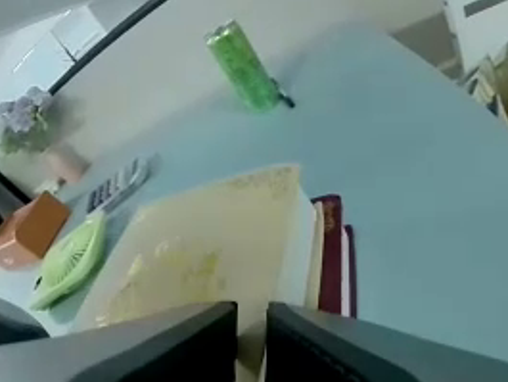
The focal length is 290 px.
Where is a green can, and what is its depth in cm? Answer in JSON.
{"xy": [229, 47], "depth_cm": 40.3}
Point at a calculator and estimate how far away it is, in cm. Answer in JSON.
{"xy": [106, 196], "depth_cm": 50.3}
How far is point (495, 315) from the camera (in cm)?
12.6
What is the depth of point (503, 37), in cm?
42.2
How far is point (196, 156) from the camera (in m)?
0.48
